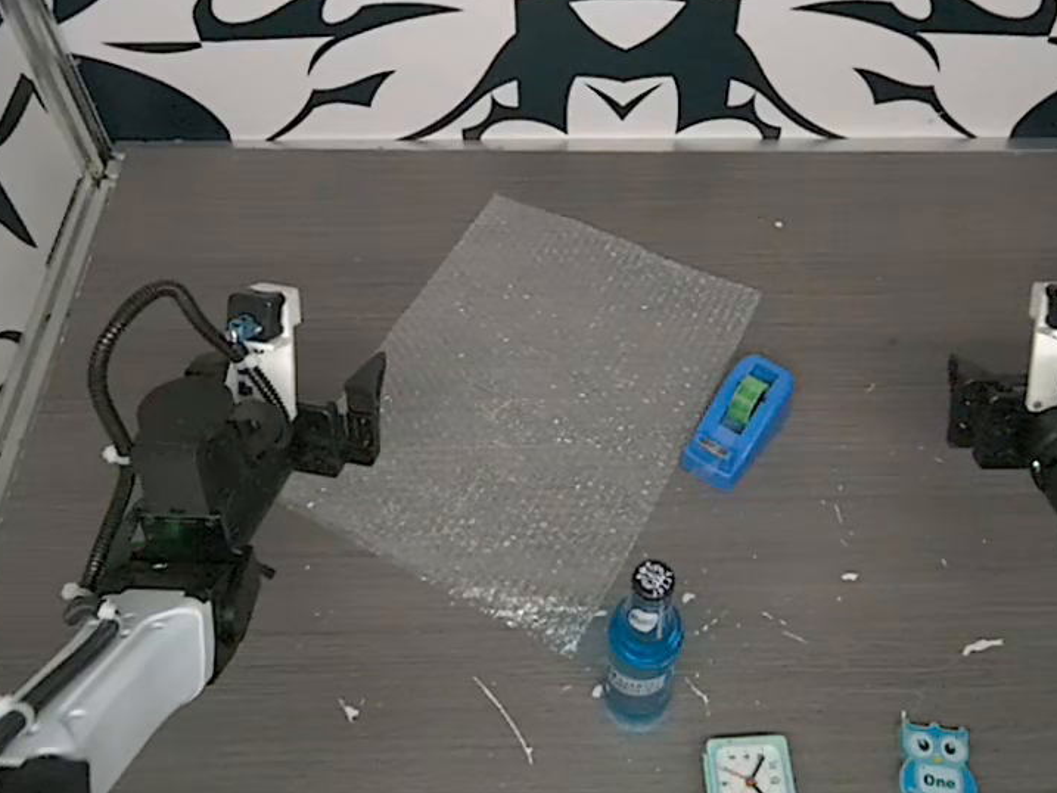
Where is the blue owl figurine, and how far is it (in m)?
(941, 784), 0.810 m
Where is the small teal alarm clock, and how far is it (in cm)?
(751, 783), 80.2 cm
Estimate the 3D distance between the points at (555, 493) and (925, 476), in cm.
32.6
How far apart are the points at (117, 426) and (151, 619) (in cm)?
11.1
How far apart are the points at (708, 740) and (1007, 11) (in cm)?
77.6
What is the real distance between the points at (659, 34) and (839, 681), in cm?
64.5
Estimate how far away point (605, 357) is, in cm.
104.9
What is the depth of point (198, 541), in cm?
66.4
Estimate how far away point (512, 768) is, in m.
0.834
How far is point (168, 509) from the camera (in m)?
0.666
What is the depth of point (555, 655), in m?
0.884
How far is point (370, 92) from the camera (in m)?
1.217
